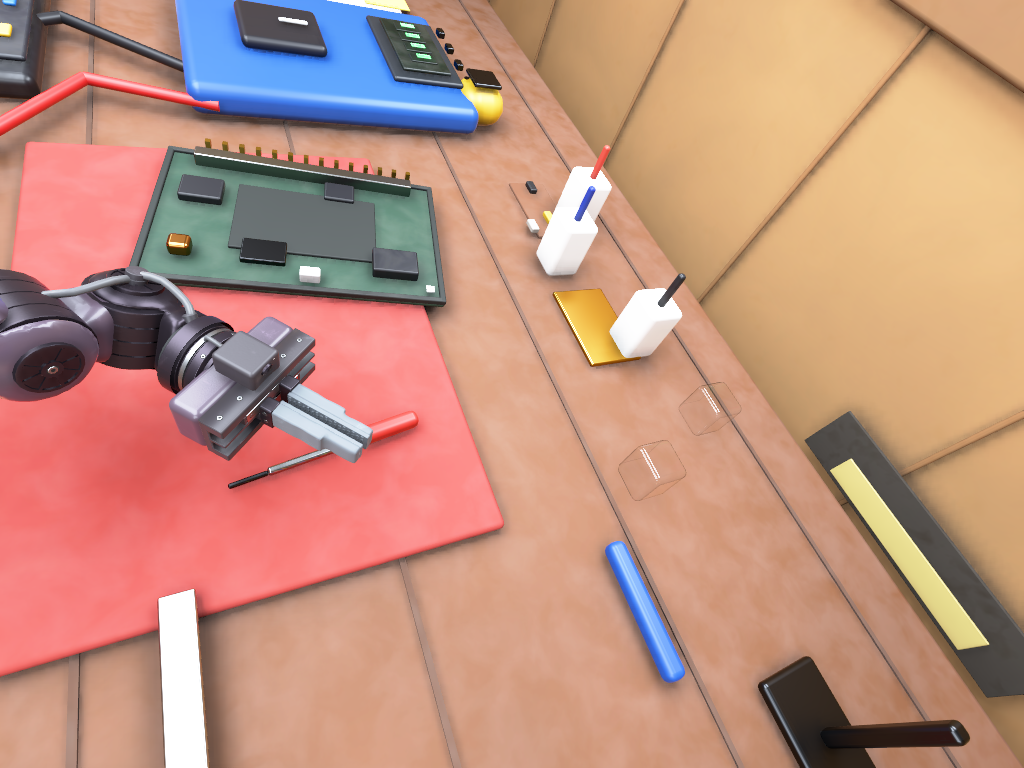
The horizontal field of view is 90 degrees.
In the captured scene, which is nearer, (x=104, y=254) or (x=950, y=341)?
(x=104, y=254)

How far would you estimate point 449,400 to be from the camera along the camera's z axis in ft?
1.975

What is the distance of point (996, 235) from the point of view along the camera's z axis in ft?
2.401

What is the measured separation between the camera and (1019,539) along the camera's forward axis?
0.757 metres

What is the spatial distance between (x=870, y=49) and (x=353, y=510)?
1.047 m

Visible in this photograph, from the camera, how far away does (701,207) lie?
1.180 m

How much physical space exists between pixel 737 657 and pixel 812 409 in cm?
63.2

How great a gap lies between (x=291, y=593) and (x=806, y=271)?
1.005 meters

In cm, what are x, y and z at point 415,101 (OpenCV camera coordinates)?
(-16.4, -48.1, 87.9)

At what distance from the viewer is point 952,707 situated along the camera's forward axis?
0.586m

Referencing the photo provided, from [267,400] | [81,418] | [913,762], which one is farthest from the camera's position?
[913,762]

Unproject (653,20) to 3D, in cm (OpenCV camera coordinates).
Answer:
(33.6, -86.4, 122.7)

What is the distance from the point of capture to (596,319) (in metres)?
0.769

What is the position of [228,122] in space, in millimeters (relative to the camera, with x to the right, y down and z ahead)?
(-431, -398, 785)

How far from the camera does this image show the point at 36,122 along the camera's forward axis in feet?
2.206

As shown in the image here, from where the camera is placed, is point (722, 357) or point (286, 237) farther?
point (722, 357)

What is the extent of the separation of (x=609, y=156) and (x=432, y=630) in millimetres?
1334

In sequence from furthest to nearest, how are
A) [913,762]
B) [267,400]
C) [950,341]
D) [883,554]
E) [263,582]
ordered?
[883,554] → [950,341] → [913,762] → [263,582] → [267,400]

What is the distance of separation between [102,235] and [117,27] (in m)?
0.508

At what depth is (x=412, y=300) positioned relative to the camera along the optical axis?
658 mm

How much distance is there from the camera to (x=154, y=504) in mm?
449

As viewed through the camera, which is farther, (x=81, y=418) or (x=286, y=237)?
(x=286, y=237)

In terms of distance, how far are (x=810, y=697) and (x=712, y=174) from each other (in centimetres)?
100.5
